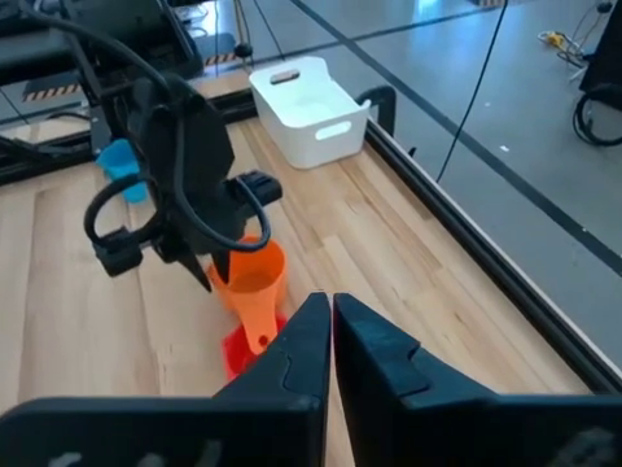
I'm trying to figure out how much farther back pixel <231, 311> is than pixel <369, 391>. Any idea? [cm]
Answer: 40.4 cm
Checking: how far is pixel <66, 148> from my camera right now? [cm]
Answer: 68.9 cm
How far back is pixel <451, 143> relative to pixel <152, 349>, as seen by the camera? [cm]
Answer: 166.6 cm
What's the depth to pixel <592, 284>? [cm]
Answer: 148.9 cm
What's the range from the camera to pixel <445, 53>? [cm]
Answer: 282.4 cm
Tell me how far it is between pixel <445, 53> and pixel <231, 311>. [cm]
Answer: 285.1 cm
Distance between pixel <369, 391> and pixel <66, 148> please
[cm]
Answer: 76.7 cm
